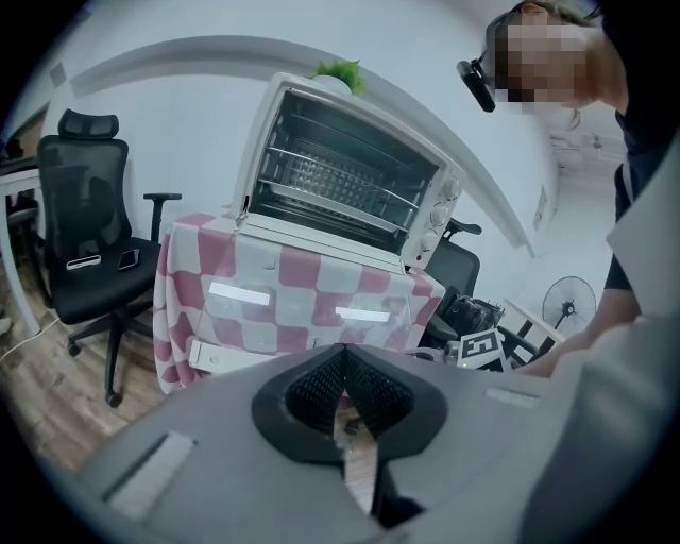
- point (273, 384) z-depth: 2.4 inches
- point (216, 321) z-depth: 10.1 inches
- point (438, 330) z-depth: 13.0 inches
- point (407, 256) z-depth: 13.2 inches
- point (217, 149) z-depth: 21.0 inches
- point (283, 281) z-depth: 10.0 inches
